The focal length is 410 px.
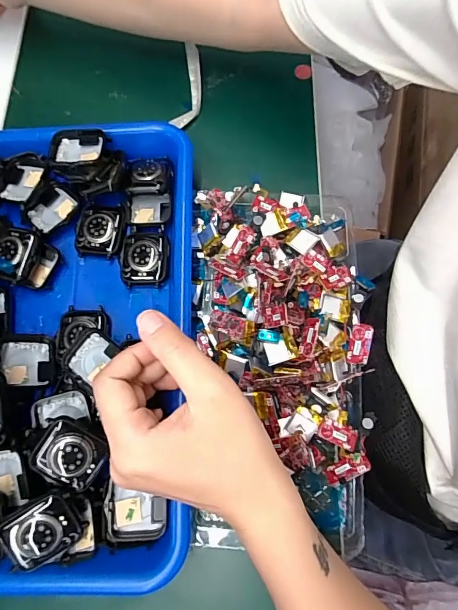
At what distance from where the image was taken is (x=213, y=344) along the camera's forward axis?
0.30 meters

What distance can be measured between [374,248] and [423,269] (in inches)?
8.81

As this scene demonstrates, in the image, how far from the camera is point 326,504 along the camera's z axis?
281 mm

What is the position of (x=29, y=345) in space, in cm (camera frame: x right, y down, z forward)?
(-14.4, 3.0, 29.4)

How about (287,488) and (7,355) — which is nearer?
(287,488)

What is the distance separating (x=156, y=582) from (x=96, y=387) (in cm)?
12.3

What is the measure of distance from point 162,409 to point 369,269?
36.7 centimetres

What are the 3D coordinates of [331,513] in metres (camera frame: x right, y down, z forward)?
(0.070, 0.142, 0.278)

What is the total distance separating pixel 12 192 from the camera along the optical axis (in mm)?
330

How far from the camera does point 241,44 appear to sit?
32.2 cm

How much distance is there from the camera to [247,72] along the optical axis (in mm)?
386

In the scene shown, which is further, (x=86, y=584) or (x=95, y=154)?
(x=95, y=154)

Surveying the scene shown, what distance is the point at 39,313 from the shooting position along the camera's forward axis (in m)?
0.31

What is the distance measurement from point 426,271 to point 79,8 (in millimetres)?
363

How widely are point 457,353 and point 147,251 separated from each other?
9.39 inches

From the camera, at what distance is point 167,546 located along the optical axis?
0.809 feet

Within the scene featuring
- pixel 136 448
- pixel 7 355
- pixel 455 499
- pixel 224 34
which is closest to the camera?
pixel 136 448

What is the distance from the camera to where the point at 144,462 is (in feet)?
0.62

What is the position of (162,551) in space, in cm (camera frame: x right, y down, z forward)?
(-4.0, 14.8, 24.5)

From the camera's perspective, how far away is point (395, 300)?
14.02 inches

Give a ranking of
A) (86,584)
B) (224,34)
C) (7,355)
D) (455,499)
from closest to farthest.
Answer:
(86,584), (7,355), (224,34), (455,499)

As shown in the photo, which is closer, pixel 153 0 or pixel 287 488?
pixel 287 488

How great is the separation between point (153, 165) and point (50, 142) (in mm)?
87
